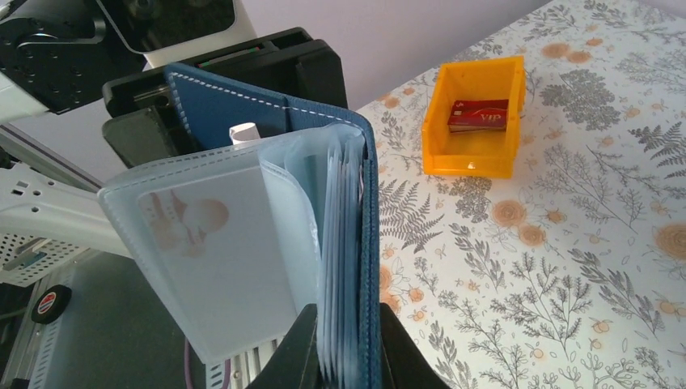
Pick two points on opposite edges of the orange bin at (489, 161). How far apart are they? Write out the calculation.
Real span ≈ 12.0 cm
Edge pixels: (427, 113), (518, 117)
Apparent span = √((518 - 427)² + (117 - 113)²) = 91 px
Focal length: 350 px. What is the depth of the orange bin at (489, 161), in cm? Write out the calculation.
Depth = focal length · real span / apparent span = 350 · 12.0 / 91 = 46.2 cm
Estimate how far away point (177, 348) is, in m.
0.541
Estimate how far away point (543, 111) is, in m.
0.524
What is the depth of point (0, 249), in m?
0.757
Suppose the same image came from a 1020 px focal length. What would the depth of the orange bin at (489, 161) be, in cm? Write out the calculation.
Depth = focal length · real span / apparent span = 1020 · 12.0 / 91 = 134.5 cm
